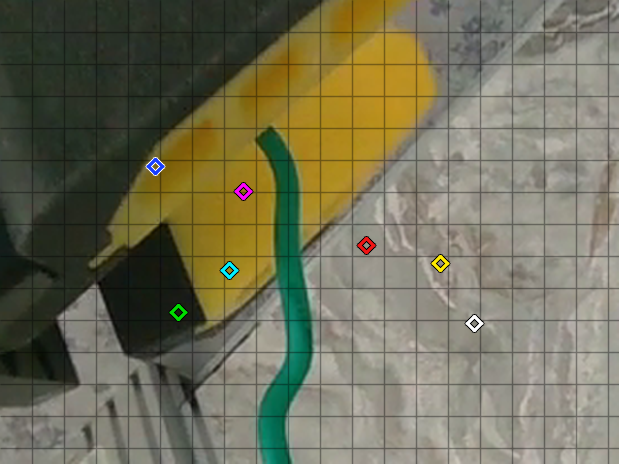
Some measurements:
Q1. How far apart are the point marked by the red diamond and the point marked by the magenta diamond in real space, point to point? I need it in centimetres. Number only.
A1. 34.5

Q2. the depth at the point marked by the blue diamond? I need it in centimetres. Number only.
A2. 7.1

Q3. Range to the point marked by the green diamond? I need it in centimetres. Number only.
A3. 15.8

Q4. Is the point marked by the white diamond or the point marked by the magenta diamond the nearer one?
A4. point marked by the magenta diamond

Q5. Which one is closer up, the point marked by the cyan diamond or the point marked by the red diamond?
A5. point marked by the cyan diamond

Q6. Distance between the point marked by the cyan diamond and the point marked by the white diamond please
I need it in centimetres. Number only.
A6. 28.9

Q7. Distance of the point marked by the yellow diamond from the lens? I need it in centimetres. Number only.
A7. 45.9

